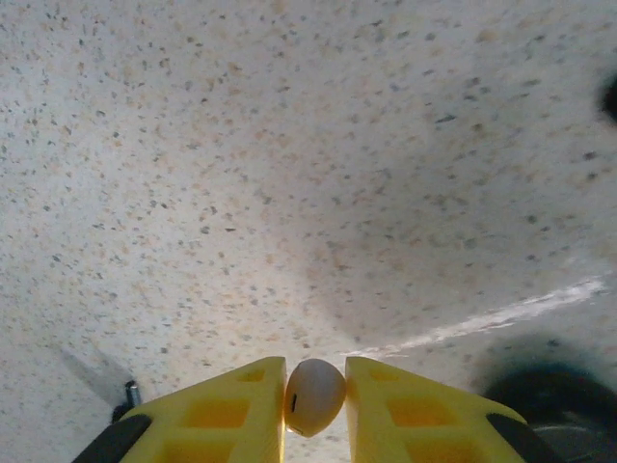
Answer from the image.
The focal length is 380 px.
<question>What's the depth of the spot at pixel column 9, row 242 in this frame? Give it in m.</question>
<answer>About 0.203 m.</answer>
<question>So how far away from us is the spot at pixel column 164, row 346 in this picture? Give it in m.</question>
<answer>I'd say 0.181 m.</answer>
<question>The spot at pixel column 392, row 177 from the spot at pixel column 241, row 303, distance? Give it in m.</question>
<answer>It's about 0.080 m.</answer>
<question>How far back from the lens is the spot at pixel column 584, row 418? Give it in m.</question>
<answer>0.102 m.</answer>
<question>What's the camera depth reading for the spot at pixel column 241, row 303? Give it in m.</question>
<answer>Its depth is about 0.156 m.</answer>
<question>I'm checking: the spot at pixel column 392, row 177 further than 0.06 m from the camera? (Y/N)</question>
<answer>Y</answer>
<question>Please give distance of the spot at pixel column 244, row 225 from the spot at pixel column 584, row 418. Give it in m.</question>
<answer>I'd say 0.121 m.</answer>
